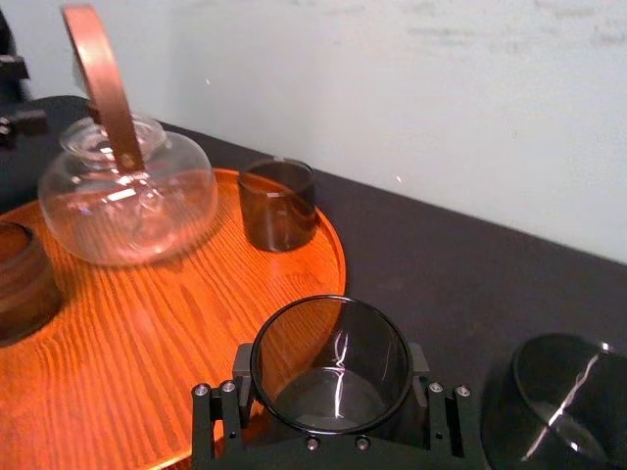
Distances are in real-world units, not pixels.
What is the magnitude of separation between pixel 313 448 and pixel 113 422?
149 millimetres

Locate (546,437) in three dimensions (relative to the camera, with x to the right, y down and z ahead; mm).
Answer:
(95, 81, 157)

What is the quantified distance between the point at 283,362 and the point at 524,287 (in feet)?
0.709

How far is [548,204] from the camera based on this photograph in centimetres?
35.0

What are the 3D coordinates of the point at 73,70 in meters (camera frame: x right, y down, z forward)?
(-0.454, -0.322, 0.718)

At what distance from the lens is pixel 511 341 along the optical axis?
10.27 inches

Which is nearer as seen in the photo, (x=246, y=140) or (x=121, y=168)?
(x=121, y=168)

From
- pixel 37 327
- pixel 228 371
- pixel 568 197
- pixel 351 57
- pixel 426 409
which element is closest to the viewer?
pixel 426 409

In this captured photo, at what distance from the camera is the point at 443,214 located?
38.9 centimetres

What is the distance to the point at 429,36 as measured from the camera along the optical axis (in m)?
0.341

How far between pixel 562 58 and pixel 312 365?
11.70 inches

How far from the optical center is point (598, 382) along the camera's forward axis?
19.4cm

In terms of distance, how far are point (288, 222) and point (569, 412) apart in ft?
0.740

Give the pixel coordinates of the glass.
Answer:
(329, 364)

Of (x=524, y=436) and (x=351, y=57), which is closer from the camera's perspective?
(x=524, y=436)

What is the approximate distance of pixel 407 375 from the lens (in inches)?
6.42

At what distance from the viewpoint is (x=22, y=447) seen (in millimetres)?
203

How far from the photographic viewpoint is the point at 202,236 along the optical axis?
0.358 meters
